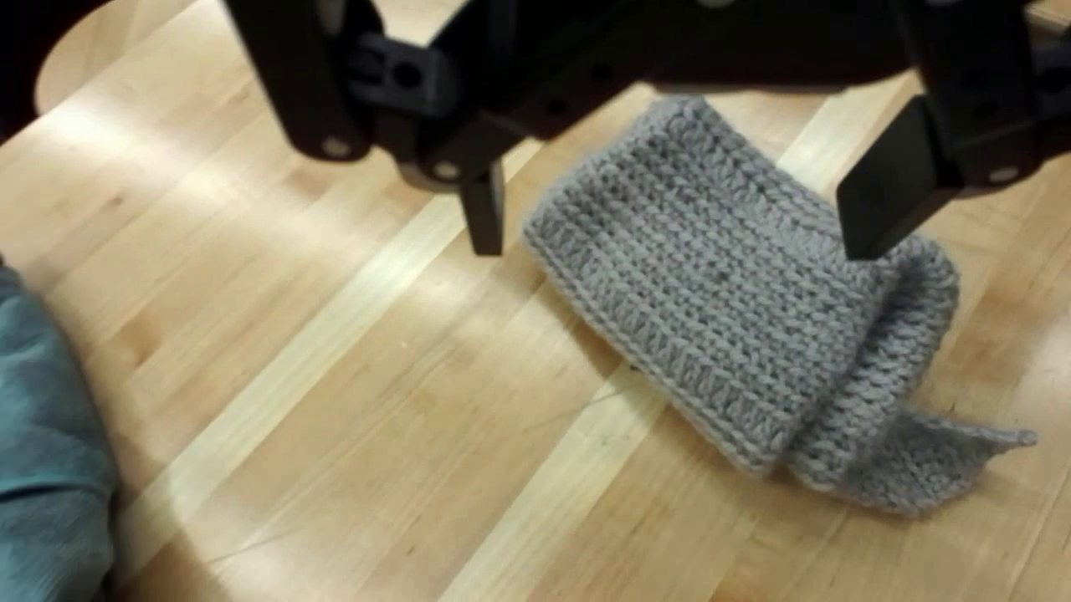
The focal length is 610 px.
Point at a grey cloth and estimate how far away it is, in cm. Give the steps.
Location: (719, 283)
Opposite edges: (616, 142), (970, 485)
Apparent size = √((970 − 616)² + (485 − 142)²) = 493 px
Real size ≈ 17.3 cm
Depth = focal length × real size / apparent size = 610 × 17.3 / 493 = 21.4 cm
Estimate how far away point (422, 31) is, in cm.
31.0
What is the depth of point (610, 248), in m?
0.230
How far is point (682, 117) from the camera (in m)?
0.237
